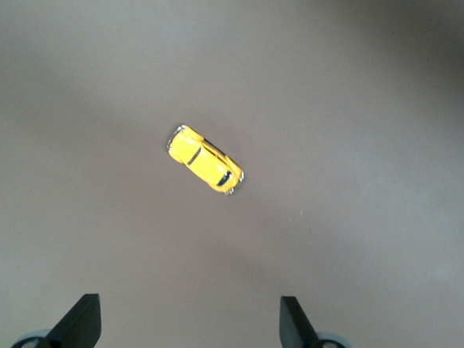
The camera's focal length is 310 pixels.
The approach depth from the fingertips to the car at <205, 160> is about 243 millimetres.
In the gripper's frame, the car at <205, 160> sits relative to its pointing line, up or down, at 71 millimetres up.
